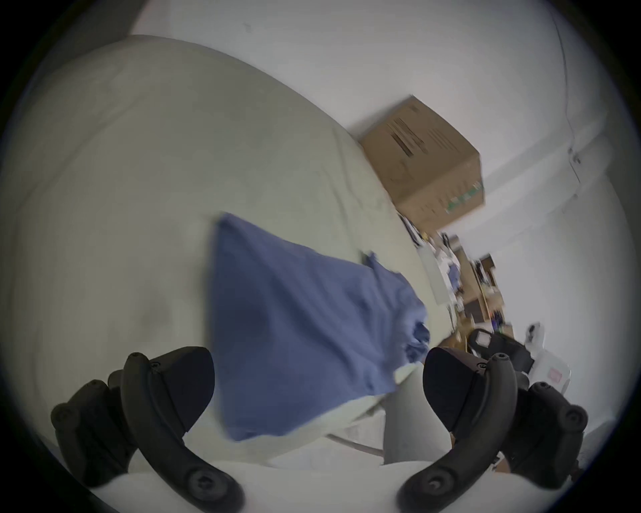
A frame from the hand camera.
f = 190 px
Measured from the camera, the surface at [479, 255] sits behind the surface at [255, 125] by 72 inches.
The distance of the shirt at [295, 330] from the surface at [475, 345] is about 11 inches.
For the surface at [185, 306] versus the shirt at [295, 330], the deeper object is the shirt at [295, 330].
